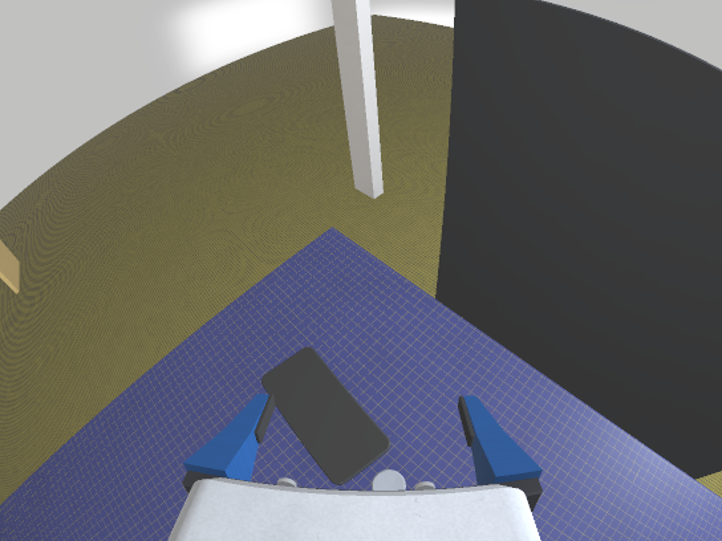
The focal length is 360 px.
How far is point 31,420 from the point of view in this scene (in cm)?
125.1

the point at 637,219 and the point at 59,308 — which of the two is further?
the point at 59,308

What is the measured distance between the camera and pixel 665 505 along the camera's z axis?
0.238m

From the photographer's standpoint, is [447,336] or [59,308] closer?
[447,336]

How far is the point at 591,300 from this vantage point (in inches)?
24.76

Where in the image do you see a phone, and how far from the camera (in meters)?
(325, 417), 0.364 meters

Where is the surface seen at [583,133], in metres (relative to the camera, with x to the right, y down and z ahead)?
(0.333, -0.207, 0.449)

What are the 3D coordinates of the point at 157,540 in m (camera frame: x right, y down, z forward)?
(-0.232, 0.301, 0.284)

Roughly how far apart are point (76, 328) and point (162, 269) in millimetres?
645

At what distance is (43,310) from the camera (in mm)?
1709

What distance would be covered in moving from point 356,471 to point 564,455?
219 mm

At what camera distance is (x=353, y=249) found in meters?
0.518

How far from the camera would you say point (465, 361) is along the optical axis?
0.394 metres

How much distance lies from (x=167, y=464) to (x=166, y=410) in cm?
7.0

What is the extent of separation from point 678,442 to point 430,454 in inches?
32.23

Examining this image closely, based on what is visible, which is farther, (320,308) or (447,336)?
(320,308)

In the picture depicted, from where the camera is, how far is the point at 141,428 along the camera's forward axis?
371 mm

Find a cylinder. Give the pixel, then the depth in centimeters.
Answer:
(388, 481), 30.4 centimeters

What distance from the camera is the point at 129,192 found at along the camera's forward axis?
2344 millimetres
